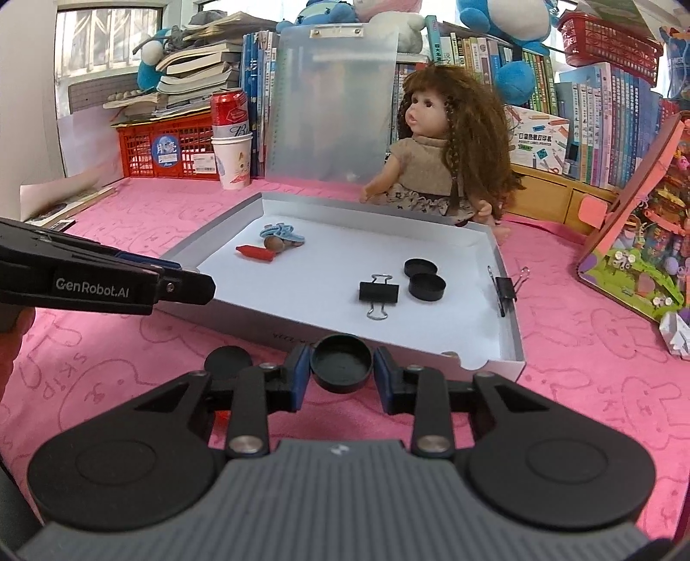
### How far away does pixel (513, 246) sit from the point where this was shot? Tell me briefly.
In camera coordinates, pixel (513, 246) has a depth of 391 millimeters.

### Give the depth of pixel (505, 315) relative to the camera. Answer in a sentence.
Seen from the camera, pixel (505, 315) lies at a depth of 238 millimeters.

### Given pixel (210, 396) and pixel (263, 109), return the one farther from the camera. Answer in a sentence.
Of pixel (210, 396) and pixel (263, 109), the one with the larger depth is pixel (263, 109).

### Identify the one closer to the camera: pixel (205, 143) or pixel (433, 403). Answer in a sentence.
Looking at pixel (205, 143) and pixel (433, 403), what sits nearer the lens is pixel (433, 403).

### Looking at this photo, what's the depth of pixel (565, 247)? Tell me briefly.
The depth at pixel (565, 247) is 404 millimeters.

